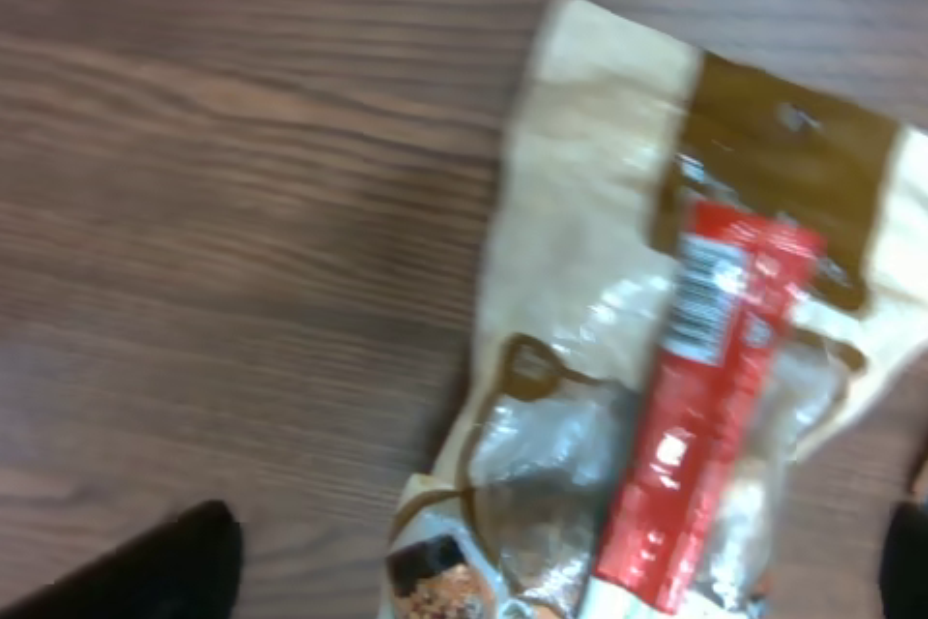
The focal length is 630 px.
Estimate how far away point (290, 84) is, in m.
0.195
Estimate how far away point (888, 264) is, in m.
0.186
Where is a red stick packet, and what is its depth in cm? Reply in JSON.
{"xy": [749, 256], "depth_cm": 16.5}
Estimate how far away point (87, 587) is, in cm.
6.8
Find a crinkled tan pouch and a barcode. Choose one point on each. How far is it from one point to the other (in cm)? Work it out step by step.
Crinkled tan pouch: at (654, 126), depth ~ 17.8 cm
Barcode: at (710, 275), depth ~ 16.8 cm
Offset across the image ~ 4.5 cm
Depth offset = 17.8 - 16.8 = 1.0 cm
Straight-line distance = sqrt(offset across the image**2 + depth offset**2) = sqrt(4.5**2 + 1.0**2) = 4.6 cm
